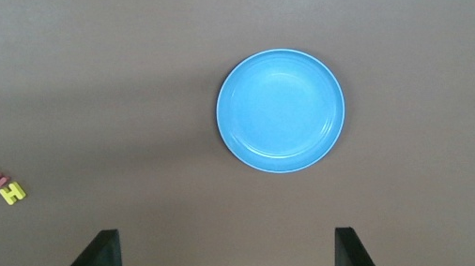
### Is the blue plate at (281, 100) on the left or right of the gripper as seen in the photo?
right

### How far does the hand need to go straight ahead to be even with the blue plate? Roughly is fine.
roughly 16 in

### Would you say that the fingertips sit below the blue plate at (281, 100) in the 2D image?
yes

